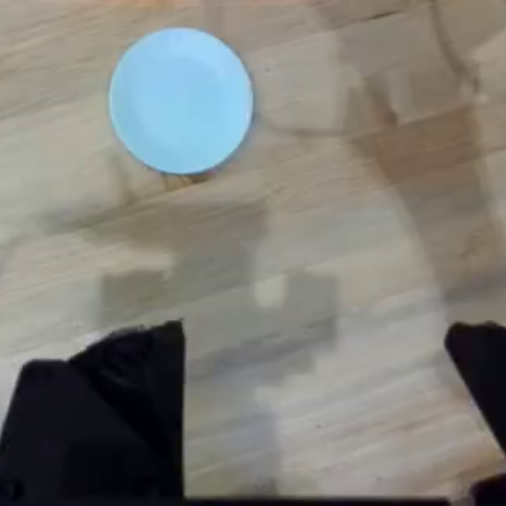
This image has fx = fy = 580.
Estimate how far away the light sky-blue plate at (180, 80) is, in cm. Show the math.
Physical size ≈ 11.4 cm
Edges: (109, 101), (252, 101)
Apparent size = 252 - 109 = 143 px
Distance from the camera = focal length * physical size / apparent size = 580 * 11.4 / 143 = 46.2 cm
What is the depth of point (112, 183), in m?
0.473
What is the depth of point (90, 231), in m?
0.474
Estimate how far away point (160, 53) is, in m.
0.464
